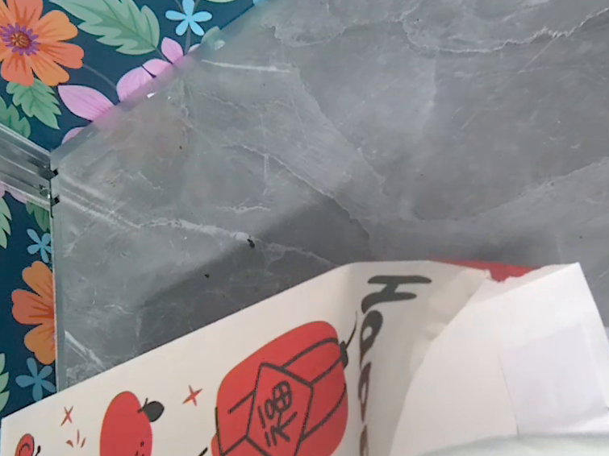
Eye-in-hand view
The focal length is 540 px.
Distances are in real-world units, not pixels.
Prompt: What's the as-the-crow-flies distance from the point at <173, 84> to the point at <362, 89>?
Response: 0.181 metres.

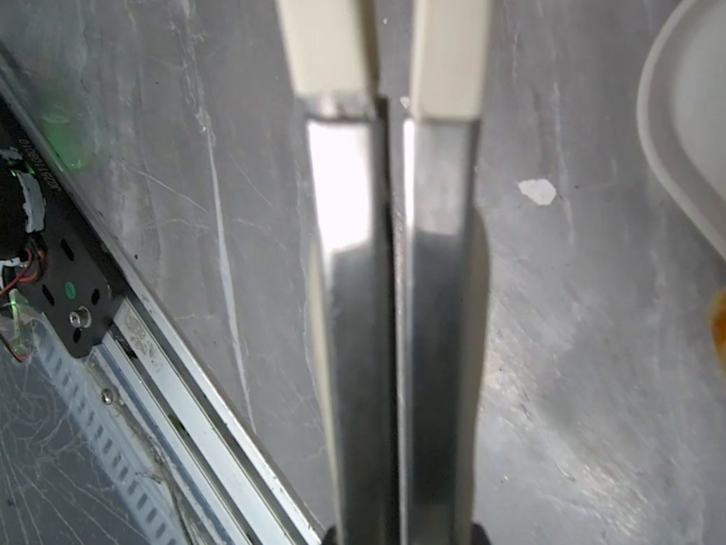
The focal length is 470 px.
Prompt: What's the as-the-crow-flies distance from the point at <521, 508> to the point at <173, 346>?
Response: 0.207 metres.

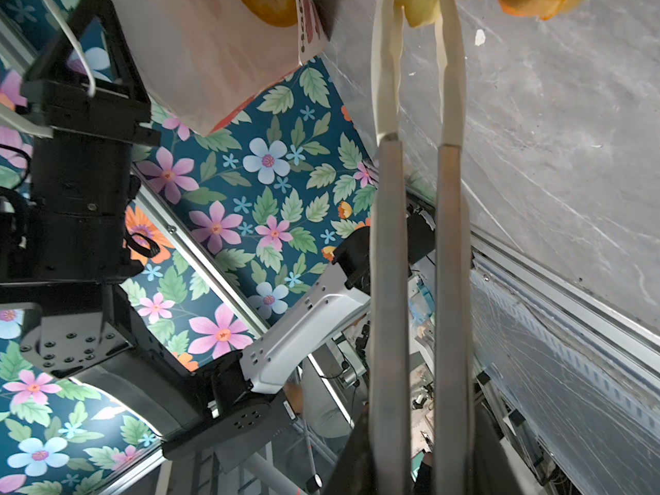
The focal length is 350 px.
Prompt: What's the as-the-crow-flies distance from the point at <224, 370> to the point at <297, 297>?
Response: 0.365 metres.

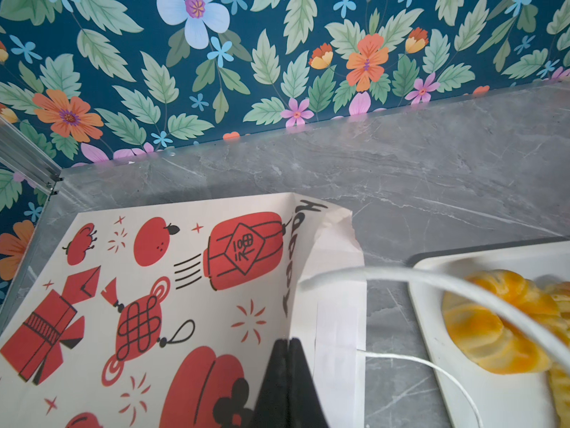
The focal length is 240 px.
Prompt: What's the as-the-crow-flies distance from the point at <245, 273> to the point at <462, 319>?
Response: 0.216 metres.

